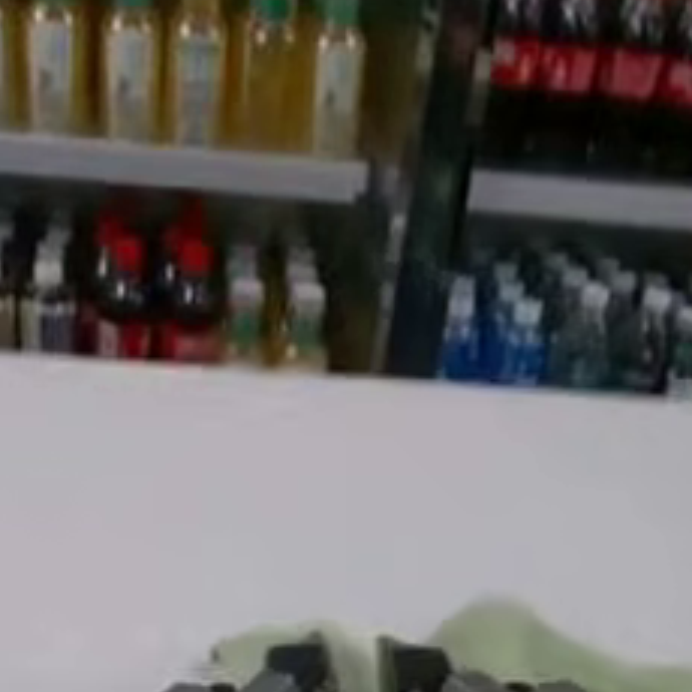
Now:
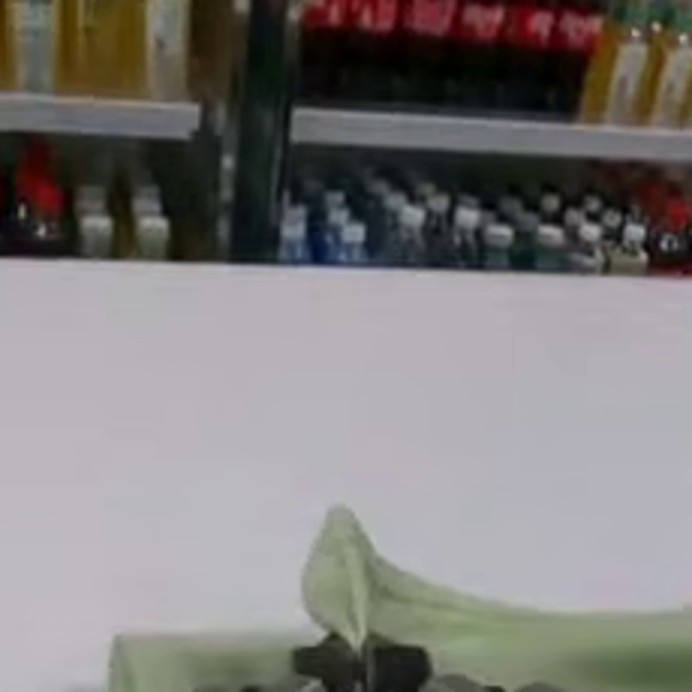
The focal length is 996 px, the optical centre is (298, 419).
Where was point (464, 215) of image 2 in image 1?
[654, 296]
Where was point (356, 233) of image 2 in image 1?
[530, 313]
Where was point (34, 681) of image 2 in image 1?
out of view
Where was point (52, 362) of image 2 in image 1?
[183, 524]
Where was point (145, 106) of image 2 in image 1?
[309, 165]
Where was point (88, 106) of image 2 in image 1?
[248, 164]
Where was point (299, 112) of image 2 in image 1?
[477, 177]
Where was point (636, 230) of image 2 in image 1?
out of view
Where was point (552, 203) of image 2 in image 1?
out of view
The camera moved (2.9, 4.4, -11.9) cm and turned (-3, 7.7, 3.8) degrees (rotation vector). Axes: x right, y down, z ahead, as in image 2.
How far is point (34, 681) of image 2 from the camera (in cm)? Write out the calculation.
Match in image 1: out of view, so can't triangulate
Depth by eye: about 26.1 cm
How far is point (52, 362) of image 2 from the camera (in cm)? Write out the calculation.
Match in image 1: (183, 524)
Lens distortion: small
Without the rotation = (183, 524) rotated by (3, -7.7, -3.8) degrees = (51, 485)
Parallax in y = 485 - 362 = 123 px
Pixels from centre = 485 - 419 = 66 px
Depth = (focal length * move down - pixels from centre * move ahead) / parallax = (996 * 4.4 - 66 * (-11.9)) / 123 = (4382.4 - (-785.4)) / 123 = 5167.8 / 123 = 42.0 cm
